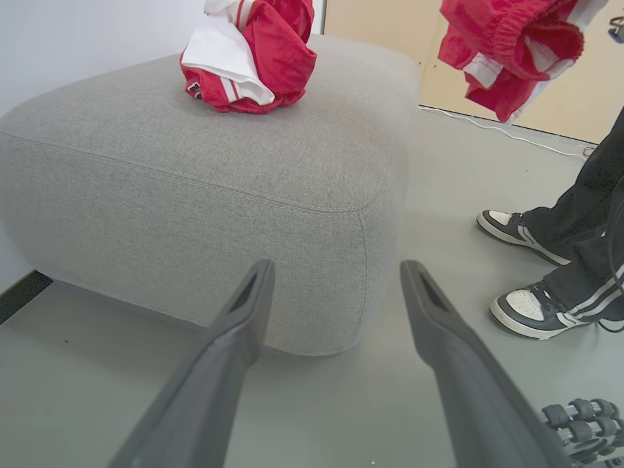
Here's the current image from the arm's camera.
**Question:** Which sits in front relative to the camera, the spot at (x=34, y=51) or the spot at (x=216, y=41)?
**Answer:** spot at (x=216, y=41)

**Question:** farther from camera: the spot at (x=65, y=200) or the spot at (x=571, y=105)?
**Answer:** spot at (x=571, y=105)

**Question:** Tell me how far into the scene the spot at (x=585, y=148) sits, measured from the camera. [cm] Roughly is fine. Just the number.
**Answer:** 147

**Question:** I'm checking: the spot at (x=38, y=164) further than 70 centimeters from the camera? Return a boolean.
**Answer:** false

